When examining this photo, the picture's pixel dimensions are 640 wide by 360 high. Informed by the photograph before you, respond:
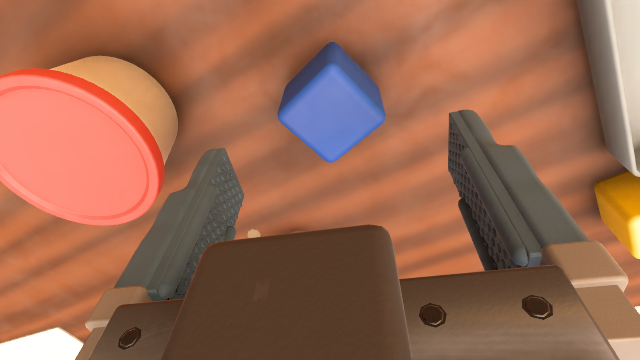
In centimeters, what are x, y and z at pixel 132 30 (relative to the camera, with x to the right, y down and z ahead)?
(-10.8, -8.6, 20.6)

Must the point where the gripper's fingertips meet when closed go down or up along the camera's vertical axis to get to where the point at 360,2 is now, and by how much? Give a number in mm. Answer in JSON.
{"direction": "up", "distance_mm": 86}

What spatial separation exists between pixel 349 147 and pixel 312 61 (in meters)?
0.05

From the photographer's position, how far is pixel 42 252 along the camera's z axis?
1.073 feet

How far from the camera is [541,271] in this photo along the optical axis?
0.222 ft

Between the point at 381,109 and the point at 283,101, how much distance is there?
0.05 m

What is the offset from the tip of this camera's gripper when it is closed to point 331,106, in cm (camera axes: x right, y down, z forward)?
(-0.2, -2.8, 2.5)

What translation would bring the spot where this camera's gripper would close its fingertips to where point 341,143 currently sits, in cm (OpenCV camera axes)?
(0.4, -1.0, 3.8)

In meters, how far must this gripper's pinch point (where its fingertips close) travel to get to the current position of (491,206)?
0.07

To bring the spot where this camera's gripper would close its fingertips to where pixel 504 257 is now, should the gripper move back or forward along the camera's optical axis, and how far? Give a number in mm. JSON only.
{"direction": "back", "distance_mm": 60}

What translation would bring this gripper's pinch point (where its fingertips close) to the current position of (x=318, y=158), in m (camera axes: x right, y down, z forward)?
(-0.009, -0.005, 0.097)

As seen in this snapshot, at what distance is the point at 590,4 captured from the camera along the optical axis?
17.4 centimetres

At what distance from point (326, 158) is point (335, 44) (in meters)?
0.06

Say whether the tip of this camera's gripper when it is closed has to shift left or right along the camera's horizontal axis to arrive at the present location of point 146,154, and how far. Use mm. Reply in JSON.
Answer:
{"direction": "left", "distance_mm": 97}

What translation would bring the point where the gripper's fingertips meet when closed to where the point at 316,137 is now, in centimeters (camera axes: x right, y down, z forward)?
(-0.9, -1.3, 3.6)

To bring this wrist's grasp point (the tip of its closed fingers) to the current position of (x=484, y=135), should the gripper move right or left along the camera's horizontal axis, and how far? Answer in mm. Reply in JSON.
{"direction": "right", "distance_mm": 50}

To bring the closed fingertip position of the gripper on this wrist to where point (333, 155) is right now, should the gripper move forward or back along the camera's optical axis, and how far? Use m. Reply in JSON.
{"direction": "forward", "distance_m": 0.042}

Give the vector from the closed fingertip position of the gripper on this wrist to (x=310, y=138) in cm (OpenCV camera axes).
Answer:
(-1.3, -1.3, 3.6)

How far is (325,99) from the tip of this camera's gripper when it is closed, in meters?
0.04

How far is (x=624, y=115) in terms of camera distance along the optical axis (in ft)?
0.64
